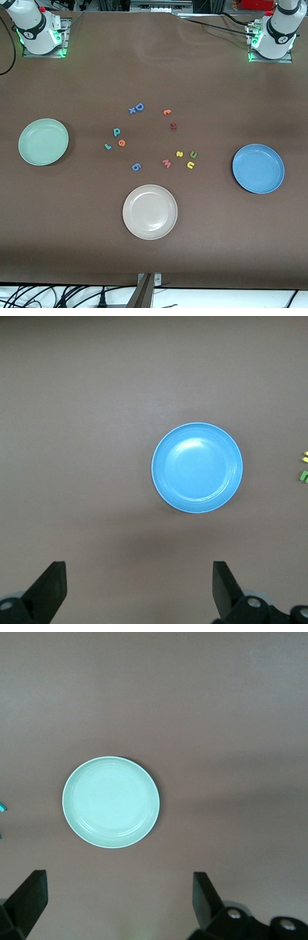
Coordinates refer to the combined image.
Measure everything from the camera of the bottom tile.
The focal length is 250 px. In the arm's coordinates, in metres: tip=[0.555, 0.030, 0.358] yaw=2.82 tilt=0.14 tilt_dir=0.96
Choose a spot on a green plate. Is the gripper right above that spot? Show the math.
Green plate: at (111, 802)
Spot straight below the gripper: (138, 774)
Error right in the image ≈ -0.059 m
Error up in the image ≈ -0.063 m
Image right, in the arm's axes = (cos(yaw), sin(yaw)) = (cos(2.82), sin(2.82)) = (-0.949, 0.316)
Image up, in the arm's axes = (-sin(yaw), cos(yaw)) = (-0.316, -0.949)
Move = error right × image right + error up × image up = -0.059 × (-0.949, 0.316) + (-0.063) × (-0.316, -0.949) = (0.076, 0.041) m
Target = tip + move = (0.555, 0.030) + (0.076, 0.041) = (0.631, 0.071) m
Length of the move = √(0.076² + 0.041²) = 0.086 m
Lined up (within 0.02 m)? 0.086 ≥ 0.02, so no
